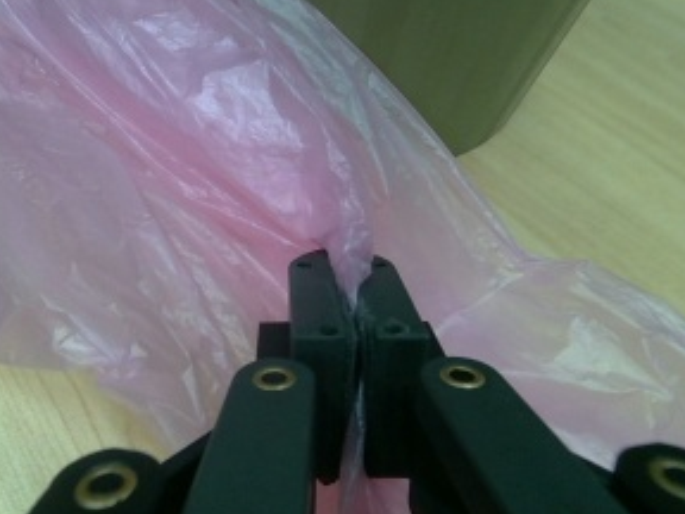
Q: How far does the camera sit from the spot at pixel (640, 82)?
[A] 0.117m [B] 0.254m
A: [B]
Q: What's the 3D distance the spot at pixel (683, 186) to the spot at pixel (512, 193)?
[A] 0.139m [B] 0.074m
A: [B]
Q: what is distance of the spot at pixel (512, 193) to the camera
[A] 0.124m [B] 0.197m
A: [B]
